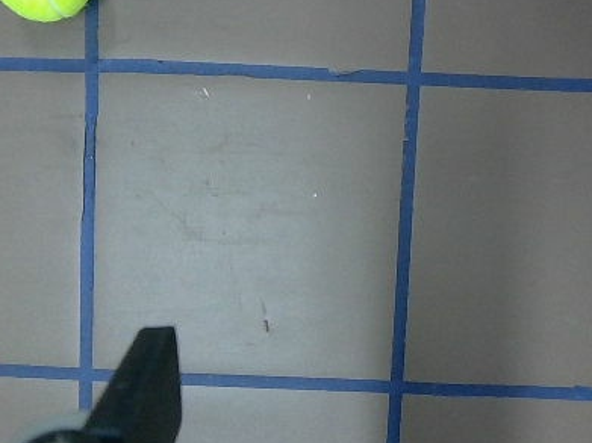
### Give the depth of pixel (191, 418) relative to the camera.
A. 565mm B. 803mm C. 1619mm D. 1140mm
A

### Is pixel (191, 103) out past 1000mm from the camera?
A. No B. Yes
A

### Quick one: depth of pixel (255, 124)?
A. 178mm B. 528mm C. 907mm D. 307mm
B

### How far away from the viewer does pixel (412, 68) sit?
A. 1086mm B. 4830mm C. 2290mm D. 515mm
D

